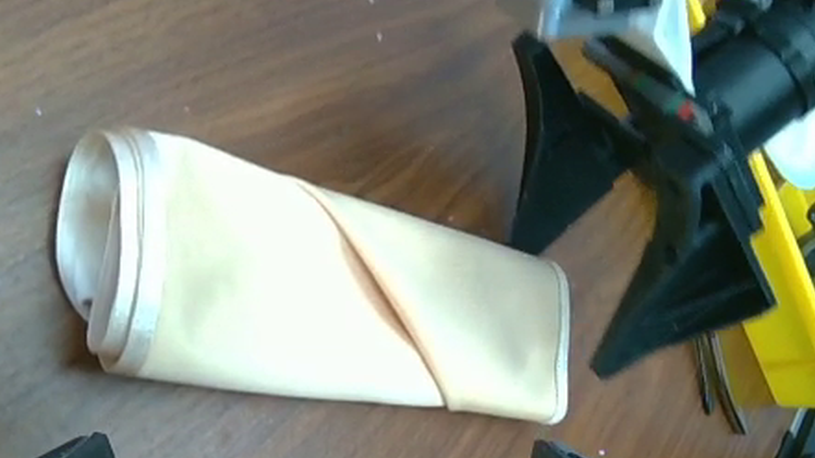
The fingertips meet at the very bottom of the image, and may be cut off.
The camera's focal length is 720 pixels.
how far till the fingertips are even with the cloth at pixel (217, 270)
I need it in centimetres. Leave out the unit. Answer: 10.6
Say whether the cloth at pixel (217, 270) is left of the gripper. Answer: Yes
